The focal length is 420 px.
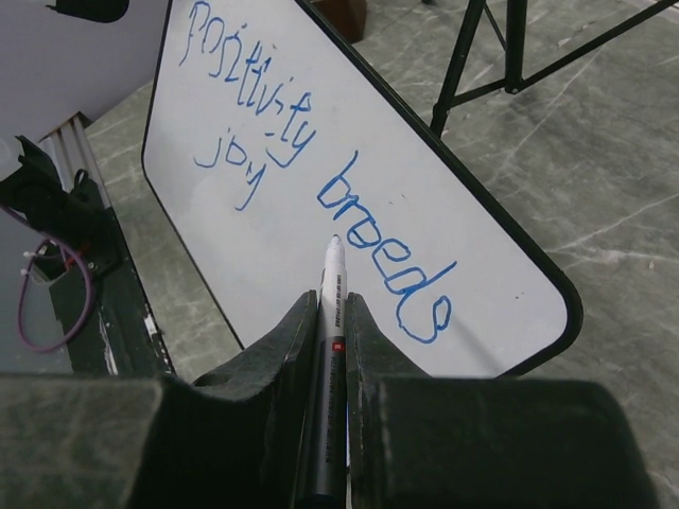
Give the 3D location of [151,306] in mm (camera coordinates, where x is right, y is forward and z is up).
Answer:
(-247, 526, -69)

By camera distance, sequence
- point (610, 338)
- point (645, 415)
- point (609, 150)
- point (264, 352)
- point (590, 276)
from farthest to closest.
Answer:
point (609, 150) > point (590, 276) > point (610, 338) > point (645, 415) > point (264, 352)

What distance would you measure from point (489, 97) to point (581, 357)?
321 mm

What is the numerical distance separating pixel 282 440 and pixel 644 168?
474mm

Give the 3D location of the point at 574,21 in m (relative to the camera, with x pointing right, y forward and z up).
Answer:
(0.286, 0.523, 0.291)

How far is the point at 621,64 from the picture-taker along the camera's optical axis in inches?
18.70

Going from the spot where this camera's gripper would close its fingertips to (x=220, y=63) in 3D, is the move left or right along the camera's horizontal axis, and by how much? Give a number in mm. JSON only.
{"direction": "left", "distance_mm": 100}

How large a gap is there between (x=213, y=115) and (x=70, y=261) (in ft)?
1.269

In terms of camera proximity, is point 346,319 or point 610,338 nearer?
point 346,319

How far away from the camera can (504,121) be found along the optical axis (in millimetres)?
489

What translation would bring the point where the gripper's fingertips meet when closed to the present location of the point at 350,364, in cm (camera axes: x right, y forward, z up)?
(0.6, -5.8, -0.6)

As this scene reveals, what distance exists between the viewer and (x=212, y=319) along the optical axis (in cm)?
48.9

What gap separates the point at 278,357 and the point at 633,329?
374mm

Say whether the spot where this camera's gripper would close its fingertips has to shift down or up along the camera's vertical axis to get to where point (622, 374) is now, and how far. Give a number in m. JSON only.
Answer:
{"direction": "down", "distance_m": 0.083}

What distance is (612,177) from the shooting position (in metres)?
0.420

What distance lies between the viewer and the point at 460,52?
0.352 m

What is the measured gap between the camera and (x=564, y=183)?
1.419 ft

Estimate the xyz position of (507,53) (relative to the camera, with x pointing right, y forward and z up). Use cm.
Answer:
(17.0, 44.0, 21.1)

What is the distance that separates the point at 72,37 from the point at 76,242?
368 mm

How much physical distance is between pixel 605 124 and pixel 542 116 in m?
0.064

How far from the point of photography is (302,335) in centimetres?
10.8

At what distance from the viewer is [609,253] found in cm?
38.9

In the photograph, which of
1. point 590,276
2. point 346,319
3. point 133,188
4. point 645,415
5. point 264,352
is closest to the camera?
point 264,352

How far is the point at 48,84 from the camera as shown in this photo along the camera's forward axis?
0.720 metres

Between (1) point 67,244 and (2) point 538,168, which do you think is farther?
(1) point 67,244

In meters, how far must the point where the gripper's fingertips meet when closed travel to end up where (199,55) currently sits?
0.309

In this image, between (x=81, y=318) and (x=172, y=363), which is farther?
(x=81, y=318)
